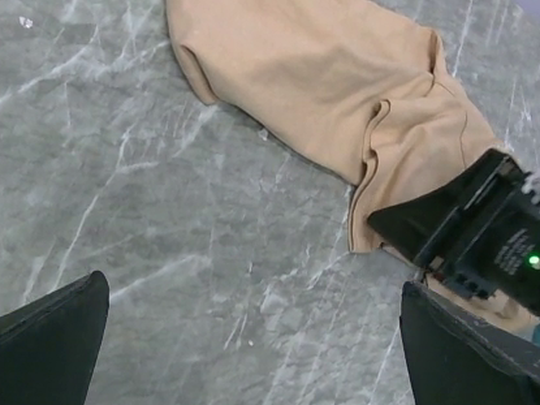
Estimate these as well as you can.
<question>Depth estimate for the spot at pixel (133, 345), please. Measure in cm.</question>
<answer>32.1cm</answer>
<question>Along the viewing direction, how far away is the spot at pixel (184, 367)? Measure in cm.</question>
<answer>34.0cm</answer>
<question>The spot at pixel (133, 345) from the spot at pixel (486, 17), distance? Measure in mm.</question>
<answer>549mm</answer>
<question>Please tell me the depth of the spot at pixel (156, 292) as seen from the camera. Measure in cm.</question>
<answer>33.5cm</answer>
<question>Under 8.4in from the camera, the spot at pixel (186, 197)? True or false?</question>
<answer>false</answer>
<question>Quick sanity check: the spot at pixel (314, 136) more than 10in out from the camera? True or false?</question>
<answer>true</answer>
